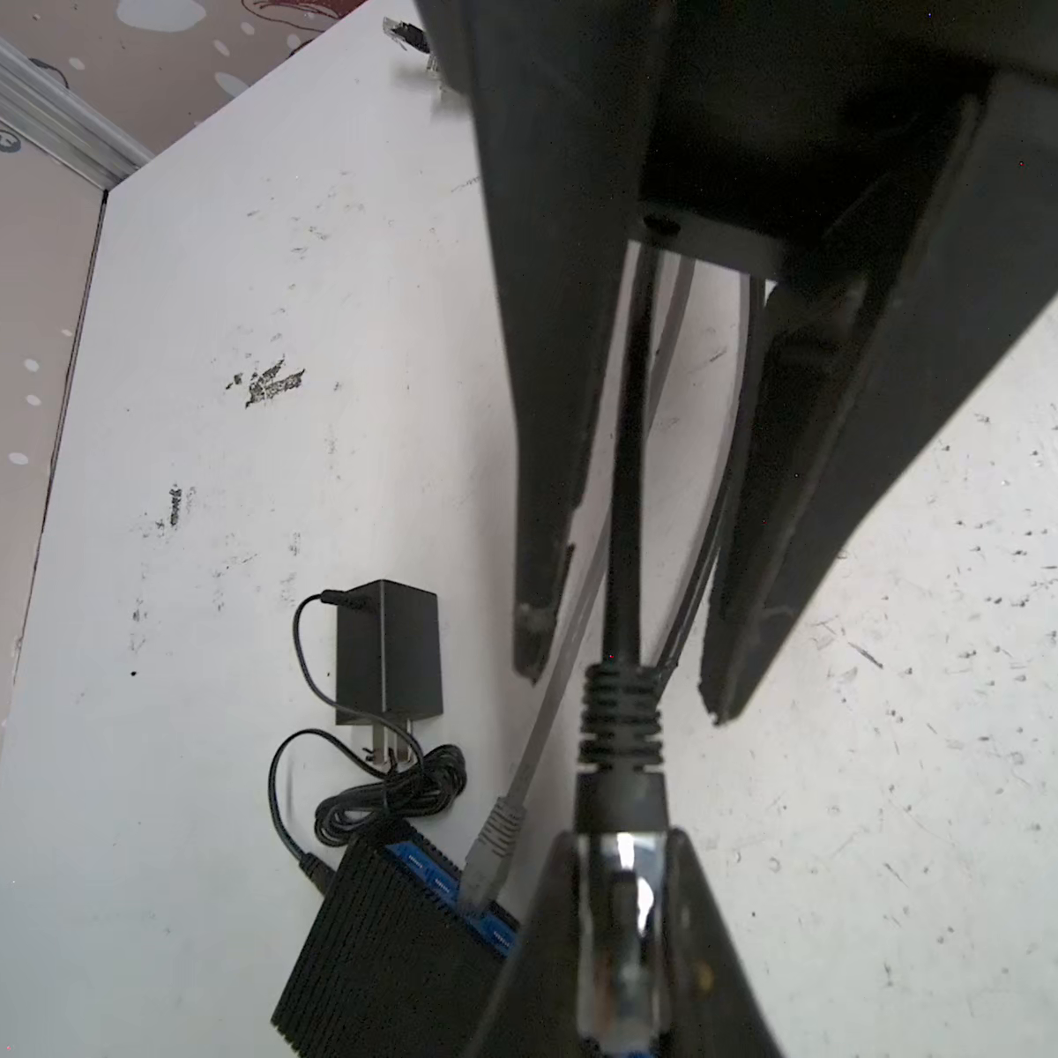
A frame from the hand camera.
Edge to edge, the small black adapter cube seen at <388, 681> spans 3.9 cm.
From the lens, the small black adapter cube seen at <388, 681> is about 22.5 cm away.
